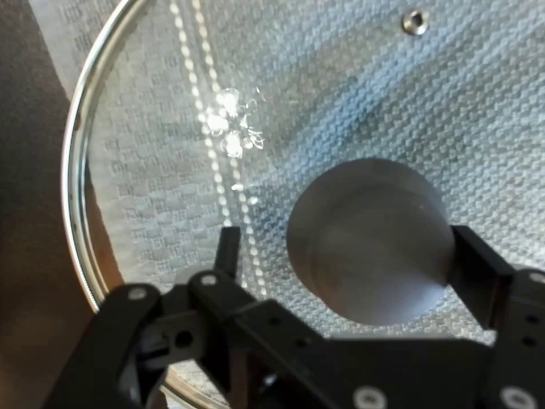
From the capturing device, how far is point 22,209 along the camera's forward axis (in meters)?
0.196

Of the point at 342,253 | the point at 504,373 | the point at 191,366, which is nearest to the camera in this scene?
the point at 504,373

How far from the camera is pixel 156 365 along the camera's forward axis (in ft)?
0.370

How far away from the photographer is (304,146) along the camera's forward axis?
0.182 meters

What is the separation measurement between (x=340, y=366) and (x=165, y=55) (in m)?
0.143

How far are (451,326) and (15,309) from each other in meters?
0.222

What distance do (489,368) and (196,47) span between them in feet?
0.494

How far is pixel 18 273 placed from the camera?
0.677ft

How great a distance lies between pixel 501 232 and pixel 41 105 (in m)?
0.215

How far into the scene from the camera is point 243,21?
168 millimetres

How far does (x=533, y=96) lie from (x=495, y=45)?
0.028m

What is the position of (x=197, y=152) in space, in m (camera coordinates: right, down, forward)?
(-0.033, -0.023, 0.183)

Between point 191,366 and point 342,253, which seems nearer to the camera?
point 342,253

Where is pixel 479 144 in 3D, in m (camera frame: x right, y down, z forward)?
(0.090, -0.026, 0.183)

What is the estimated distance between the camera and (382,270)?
141mm

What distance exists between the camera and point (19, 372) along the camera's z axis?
22.4 cm

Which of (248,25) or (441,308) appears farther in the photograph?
(441,308)

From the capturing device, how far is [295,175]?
0.186 metres

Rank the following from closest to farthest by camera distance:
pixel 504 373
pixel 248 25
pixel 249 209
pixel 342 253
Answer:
pixel 504 373
pixel 342 253
pixel 248 25
pixel 249 209

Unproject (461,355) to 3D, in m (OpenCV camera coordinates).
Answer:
(0.041, 0.033, 0.091)

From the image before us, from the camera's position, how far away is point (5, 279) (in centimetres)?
20.7

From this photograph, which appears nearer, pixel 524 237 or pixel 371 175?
pixel 371 175

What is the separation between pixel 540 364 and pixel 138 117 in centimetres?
16.1
